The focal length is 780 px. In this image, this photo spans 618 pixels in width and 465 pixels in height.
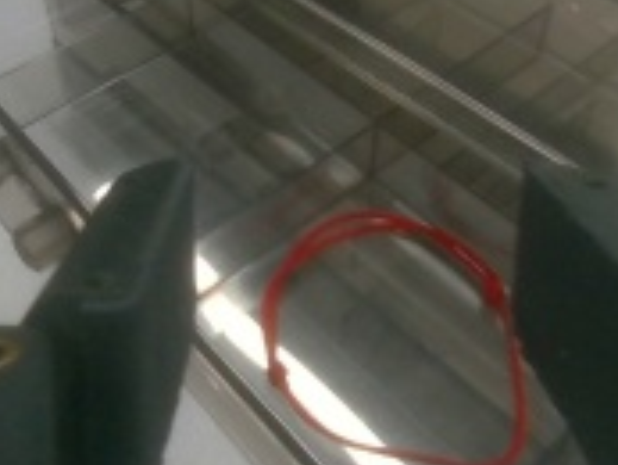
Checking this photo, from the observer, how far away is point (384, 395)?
0.748 ft

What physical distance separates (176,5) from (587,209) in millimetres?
156

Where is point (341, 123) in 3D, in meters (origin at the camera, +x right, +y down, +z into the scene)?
(0.008, -0.027, 0.187)

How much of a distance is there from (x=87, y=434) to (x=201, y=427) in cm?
15.7

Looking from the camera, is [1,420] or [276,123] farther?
[276,123]

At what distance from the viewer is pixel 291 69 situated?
0.189 meters

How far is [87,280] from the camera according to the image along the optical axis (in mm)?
72

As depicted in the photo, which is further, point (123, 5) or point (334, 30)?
point (123, 5)

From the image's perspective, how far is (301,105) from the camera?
0.642 ft

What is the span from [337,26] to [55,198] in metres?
0.072

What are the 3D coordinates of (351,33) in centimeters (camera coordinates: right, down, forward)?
(0.9, -4.4, 17.0)

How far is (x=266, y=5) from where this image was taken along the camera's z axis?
180mm

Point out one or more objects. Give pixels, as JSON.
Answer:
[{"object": "pulled-out drawer", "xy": [69, 119]}]

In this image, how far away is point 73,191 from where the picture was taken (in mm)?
146

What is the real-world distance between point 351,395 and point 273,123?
81mm

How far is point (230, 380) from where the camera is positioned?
0.399 ft

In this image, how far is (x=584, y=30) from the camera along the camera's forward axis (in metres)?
0.199
